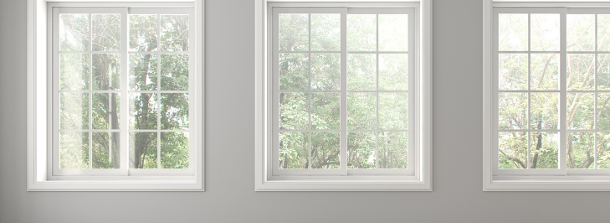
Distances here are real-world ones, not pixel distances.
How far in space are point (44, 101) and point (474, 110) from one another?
3.79 m

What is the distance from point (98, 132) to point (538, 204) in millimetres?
3961

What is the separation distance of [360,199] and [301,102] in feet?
3.33

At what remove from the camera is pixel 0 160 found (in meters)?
4.89

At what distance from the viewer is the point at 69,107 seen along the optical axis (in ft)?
16.6

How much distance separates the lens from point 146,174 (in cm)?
500

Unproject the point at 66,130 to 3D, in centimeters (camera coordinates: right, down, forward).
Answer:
(-213, 17, 503)

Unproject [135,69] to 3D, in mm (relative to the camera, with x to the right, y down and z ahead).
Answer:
(-1527, -380, 5025)

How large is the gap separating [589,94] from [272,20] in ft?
9.66

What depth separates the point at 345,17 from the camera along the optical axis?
15.9 ft

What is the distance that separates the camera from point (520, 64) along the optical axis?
478 cm

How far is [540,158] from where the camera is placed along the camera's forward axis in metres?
4.74

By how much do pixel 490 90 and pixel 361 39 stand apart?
123cm

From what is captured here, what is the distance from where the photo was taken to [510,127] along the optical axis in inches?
188

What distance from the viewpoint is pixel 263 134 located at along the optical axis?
470cm

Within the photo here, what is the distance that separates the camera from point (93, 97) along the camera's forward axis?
5.05 metres

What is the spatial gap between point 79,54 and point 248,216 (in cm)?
213

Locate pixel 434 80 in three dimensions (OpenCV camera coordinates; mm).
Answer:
(1122, -271, 4608)
